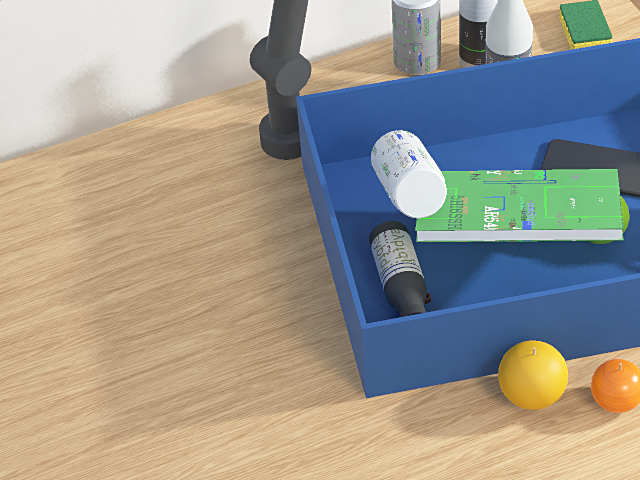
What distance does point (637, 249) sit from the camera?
1995mm

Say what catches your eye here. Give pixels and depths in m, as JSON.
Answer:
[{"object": "sponge", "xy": [584, 24], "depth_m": 2.273}, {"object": "book", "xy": [527, 207], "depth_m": 1.911}]

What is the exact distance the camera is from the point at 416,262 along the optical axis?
194.8cm

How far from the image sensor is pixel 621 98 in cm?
215.4

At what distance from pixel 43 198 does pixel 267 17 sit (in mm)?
453

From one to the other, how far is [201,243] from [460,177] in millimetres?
336

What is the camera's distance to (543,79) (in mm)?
2104

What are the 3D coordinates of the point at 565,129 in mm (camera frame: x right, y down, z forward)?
(325, -146, 2155)

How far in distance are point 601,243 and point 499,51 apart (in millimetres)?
291

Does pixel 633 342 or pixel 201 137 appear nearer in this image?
pixel 633 342

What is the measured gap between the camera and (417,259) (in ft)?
6.435

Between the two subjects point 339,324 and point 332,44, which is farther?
point 332,44

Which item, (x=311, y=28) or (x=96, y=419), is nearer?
(x=96, y=419)

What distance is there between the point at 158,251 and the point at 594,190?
21.46 inches

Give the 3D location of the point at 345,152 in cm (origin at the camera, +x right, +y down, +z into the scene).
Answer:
(3.3, -11.4, 212.8)

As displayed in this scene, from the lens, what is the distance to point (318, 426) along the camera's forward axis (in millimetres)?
1839

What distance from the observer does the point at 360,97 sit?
6.779 feet

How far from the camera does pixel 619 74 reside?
212.3cm
